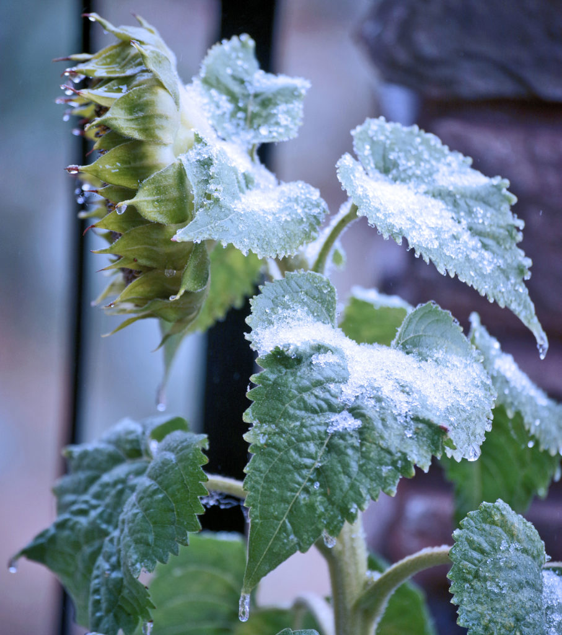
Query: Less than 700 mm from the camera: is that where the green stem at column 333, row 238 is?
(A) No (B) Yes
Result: (B)
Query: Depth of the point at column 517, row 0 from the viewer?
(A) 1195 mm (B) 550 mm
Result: (B)
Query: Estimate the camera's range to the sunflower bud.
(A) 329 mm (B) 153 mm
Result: (A)
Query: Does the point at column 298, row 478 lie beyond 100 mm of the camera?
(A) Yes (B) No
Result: (A)
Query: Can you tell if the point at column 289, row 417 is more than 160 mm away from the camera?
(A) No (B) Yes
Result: (B)
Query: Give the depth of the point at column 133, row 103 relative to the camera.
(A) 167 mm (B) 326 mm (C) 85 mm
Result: (B)
